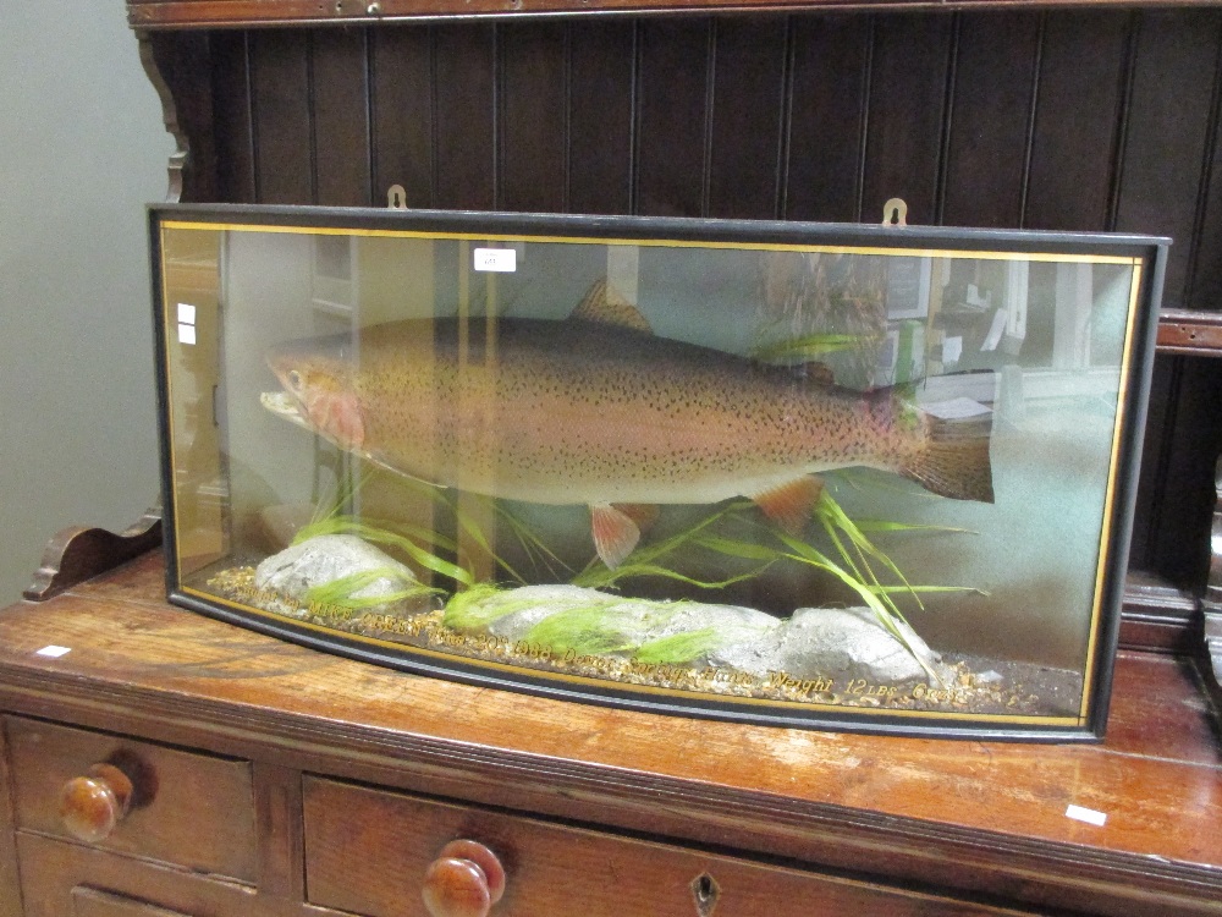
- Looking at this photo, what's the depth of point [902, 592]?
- Approximately 1.44m.
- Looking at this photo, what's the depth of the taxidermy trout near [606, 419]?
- Approximately 1.45m.
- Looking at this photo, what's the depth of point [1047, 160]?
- Approximately 1.65m.
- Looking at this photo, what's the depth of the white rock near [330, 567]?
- Approximately 1.59m.
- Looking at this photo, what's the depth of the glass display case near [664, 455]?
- Approximately 1.44m.
